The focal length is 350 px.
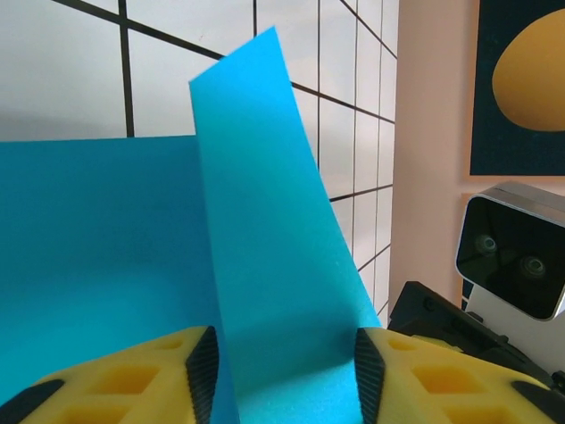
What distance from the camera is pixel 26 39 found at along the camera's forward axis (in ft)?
0.40

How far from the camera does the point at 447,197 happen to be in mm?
620

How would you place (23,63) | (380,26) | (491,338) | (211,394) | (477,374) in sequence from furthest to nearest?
1. (380,26)
2. (491,338)
3. (23,63)
4. (211,394)
5. (477,374)

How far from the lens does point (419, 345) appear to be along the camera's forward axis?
0.08m

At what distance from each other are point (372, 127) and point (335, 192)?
0.15 meters

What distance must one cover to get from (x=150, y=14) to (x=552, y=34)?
0.62m

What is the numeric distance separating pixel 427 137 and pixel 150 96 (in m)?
0.56

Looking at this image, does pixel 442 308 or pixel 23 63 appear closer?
pixel 23 63

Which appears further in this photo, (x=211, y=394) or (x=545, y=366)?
(x=545, y=366)

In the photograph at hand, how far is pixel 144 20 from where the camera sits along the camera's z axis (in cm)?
16.0

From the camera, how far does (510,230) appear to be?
0.457 feet

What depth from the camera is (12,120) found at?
0.12m

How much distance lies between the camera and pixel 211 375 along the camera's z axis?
0.09 m

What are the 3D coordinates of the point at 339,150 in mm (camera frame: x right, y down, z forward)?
(60, -65, 374)

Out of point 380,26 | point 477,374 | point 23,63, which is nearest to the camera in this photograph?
point 477,374

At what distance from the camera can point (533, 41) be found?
0.54 m

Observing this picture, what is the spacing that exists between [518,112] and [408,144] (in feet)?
0.56

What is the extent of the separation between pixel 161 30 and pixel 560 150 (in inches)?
24.23

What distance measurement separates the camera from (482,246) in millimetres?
151

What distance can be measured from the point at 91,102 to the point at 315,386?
13.4 centimetres

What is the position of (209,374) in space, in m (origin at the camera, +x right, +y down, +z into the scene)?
(-0.018, 0.040, 0.085)

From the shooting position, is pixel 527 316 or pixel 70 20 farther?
pixel 527 316

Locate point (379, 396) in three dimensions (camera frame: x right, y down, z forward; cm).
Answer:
(2.0, 3.8, 7.2)
